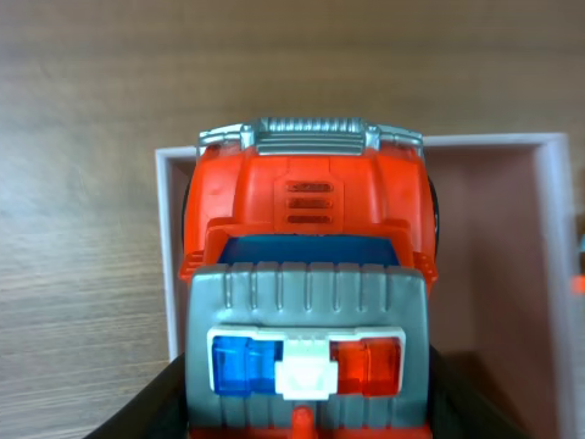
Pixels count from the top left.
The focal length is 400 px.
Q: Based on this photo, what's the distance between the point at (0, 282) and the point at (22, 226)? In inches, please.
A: 1.4 in
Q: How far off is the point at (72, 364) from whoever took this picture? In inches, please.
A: 9.9 in
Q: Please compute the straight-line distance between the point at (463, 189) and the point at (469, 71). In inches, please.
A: 3.5 in
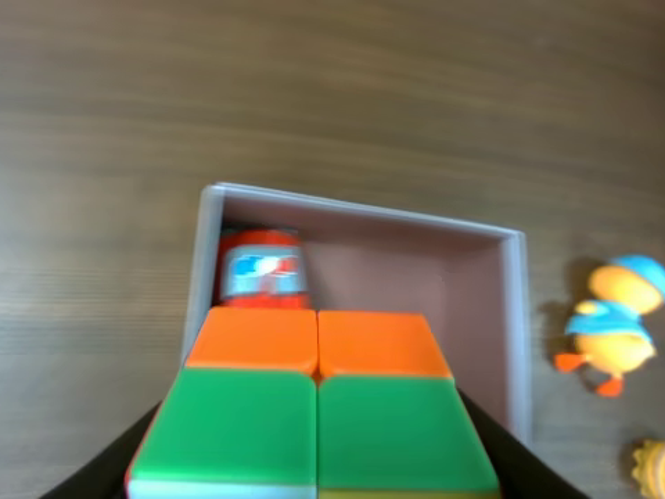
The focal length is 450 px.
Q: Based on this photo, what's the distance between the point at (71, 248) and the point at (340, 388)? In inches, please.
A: 10.8 in
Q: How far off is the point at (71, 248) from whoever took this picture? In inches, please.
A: 11.4 in
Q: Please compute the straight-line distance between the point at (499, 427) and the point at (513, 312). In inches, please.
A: 8.7 in
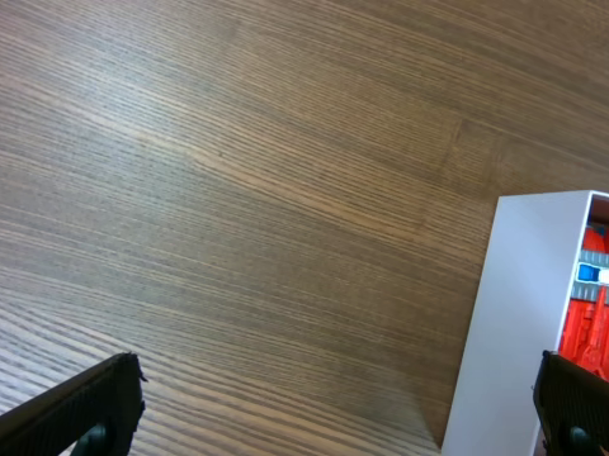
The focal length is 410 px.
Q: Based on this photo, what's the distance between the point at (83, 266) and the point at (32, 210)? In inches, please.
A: 1.8 in
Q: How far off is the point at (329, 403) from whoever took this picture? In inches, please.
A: 11.1 in
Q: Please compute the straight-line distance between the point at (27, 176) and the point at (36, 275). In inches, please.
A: 2.4 in
